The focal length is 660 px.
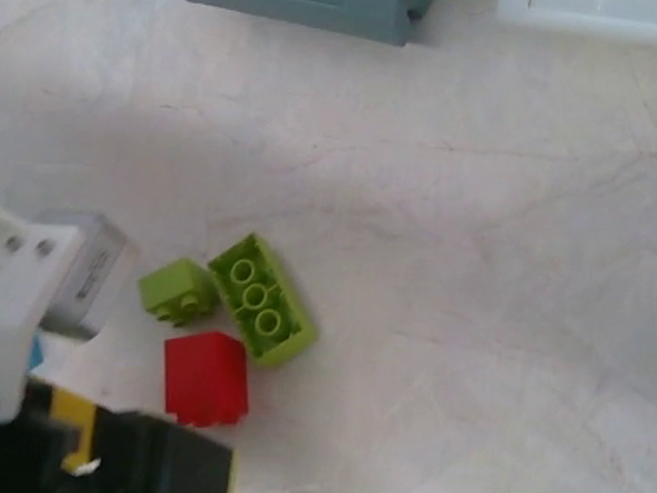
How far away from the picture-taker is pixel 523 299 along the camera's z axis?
311mm

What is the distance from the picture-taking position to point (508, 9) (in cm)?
32.7

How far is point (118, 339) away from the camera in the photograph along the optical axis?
1.241 ft

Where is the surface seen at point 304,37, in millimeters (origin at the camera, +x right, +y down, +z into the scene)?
(-15, -125, 407)

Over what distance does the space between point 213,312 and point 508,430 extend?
6.50 inches

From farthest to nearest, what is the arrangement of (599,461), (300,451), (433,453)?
(300,451)
(433,453)
(599,461)

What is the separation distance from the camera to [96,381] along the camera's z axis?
0.373 metres

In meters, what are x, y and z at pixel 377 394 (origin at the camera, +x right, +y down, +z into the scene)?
(0.024, 0.072, 0.318)

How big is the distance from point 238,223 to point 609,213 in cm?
19.0

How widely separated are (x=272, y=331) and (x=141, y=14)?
0.882 feet

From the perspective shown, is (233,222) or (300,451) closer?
(300,451)

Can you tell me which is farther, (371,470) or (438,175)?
(438,175)

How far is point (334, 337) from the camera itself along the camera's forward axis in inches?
13.20

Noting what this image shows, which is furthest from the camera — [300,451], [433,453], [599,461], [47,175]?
[47,175]

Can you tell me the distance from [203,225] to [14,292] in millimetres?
191

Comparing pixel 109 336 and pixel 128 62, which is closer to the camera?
pixel 109 336

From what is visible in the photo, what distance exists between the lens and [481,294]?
1.045 ft

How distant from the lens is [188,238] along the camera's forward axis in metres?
0.386

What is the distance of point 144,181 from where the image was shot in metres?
0.412

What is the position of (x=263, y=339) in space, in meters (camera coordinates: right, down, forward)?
(-0.033, 0.047, 0.330)

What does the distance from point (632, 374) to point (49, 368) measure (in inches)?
12.49

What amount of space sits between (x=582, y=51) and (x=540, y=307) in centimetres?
13.3

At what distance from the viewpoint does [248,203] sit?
380 mm
